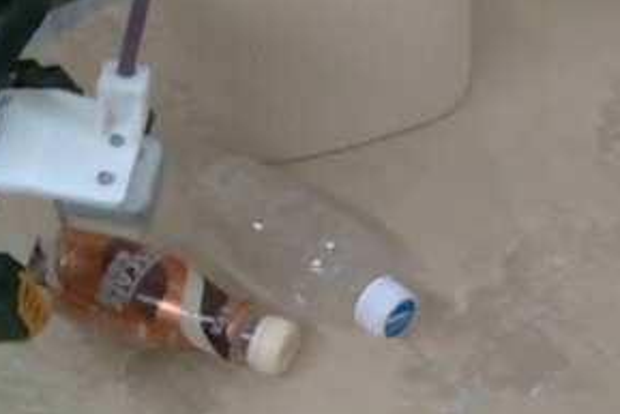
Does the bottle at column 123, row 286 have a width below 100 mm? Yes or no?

yes

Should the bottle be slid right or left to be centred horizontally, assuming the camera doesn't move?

right

